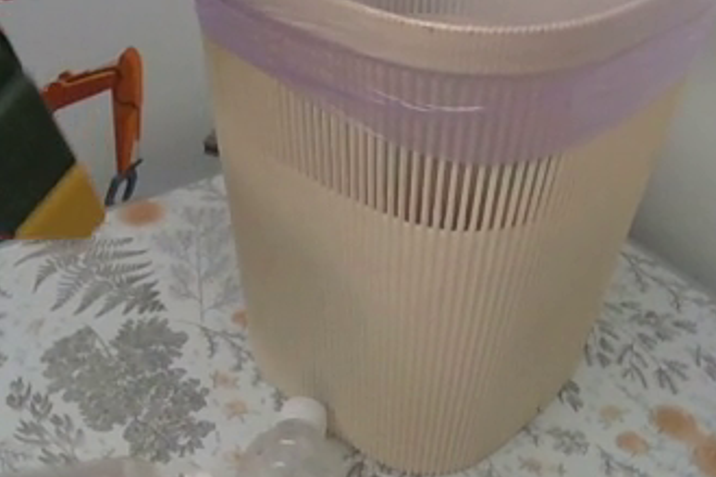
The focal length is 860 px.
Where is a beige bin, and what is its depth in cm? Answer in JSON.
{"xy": [453, 238], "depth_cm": 40.7}
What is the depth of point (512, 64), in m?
0.336
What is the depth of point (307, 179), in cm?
43.5
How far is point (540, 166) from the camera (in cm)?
38.3
